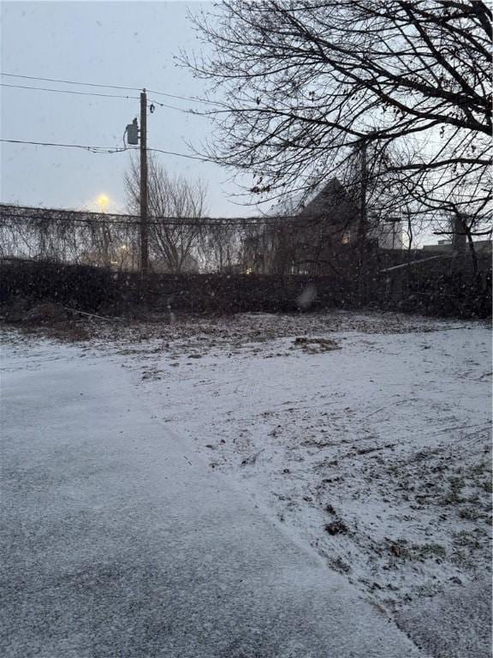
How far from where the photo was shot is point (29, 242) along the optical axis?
12.9 m

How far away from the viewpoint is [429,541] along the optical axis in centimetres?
237

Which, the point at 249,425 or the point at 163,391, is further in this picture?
the point at 163,391

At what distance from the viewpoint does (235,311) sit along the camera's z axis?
13.8 metres

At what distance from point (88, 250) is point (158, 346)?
7244mm

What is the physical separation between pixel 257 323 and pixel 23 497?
8976 millimetres

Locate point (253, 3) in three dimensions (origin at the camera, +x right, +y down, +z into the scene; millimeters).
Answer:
(72, -3208, 4438)

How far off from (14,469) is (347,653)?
2.55 meters

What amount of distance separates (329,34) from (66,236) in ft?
35.9

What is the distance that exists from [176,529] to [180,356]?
468 centimetres

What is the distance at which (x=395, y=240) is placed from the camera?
16.6m

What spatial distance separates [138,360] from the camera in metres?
6.84

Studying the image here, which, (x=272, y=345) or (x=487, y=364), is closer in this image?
(x=487, y=364)

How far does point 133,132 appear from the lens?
47.9 ft

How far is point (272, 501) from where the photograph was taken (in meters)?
2.78

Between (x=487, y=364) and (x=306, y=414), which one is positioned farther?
(x=487, y=364)

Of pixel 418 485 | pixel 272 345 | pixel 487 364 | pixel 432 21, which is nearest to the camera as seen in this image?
pixel 418 485

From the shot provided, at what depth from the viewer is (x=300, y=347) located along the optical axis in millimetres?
7785

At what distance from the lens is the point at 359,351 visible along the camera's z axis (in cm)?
750

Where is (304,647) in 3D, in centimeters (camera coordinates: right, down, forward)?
(22, 120, 170)

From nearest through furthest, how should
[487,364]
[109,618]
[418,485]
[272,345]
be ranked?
[109,618] → [418,485] → [487,364] → [272,345]

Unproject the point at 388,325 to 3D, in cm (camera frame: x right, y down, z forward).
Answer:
(356, -10, 1130)

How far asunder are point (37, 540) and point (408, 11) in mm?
5011
